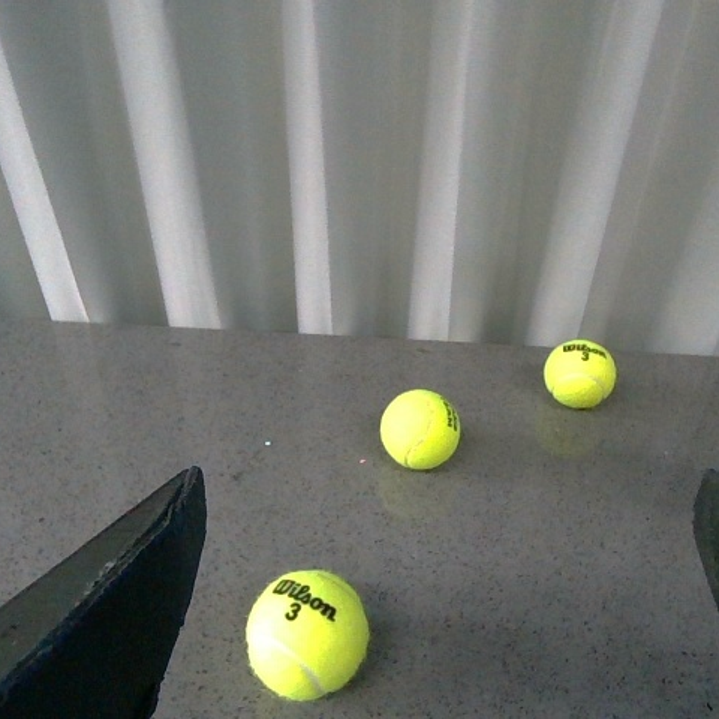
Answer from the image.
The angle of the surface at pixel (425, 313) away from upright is 5 deg.
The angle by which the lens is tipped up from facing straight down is 60 deg.
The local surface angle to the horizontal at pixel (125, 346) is 0 deg.
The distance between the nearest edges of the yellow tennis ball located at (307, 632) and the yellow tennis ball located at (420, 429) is 0.153 m.
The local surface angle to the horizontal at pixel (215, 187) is 88 deg.
